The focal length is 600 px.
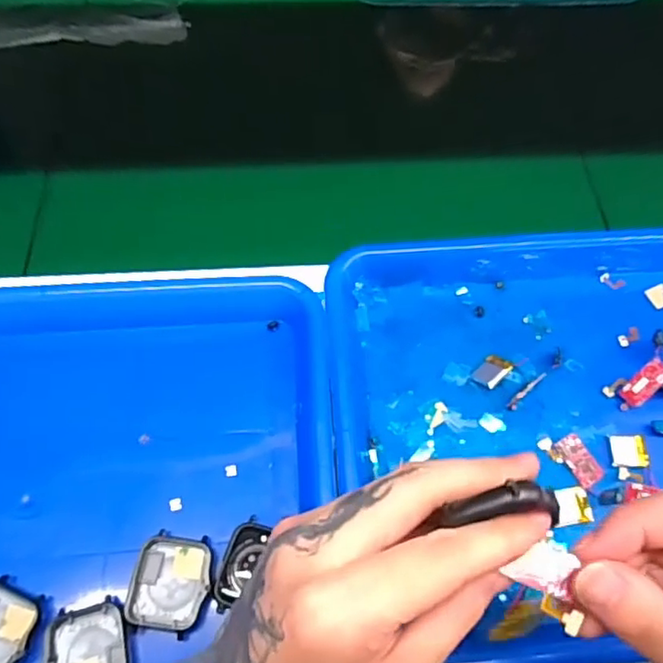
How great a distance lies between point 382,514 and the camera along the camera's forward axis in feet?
0.630

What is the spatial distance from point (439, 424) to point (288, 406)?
0.298 ft

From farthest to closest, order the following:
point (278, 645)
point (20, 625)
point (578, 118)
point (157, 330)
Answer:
point (578, 118), point (157, 330), point (20, 625), point (278, 645)

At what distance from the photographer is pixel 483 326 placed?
1.250 ft

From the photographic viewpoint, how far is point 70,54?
78.6 centimetres

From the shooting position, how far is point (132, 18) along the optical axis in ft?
2.308

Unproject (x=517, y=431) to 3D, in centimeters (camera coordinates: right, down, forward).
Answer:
(11.1, 6.1, 34.6)

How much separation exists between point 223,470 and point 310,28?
742 mm

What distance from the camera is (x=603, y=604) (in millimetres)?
185

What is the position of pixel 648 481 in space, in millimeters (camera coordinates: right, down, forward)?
(182, 87, 327)

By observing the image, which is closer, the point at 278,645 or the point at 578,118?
the point at 278,645

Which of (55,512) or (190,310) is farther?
(190,310)

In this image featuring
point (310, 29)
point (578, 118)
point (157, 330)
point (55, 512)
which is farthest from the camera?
point (578, 118)

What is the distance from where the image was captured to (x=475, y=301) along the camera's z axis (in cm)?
39.2

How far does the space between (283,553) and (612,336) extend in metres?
0.285

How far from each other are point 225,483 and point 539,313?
22.4 cm

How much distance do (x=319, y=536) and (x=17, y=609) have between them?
0.208 metres

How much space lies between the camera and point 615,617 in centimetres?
18.6

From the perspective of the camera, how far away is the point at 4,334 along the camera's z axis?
0.419 m

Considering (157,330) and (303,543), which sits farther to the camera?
(157,330)

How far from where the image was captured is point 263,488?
335 mm

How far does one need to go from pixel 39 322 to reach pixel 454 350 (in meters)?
0.282

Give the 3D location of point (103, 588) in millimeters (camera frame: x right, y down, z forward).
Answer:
(-116, 132, 309)
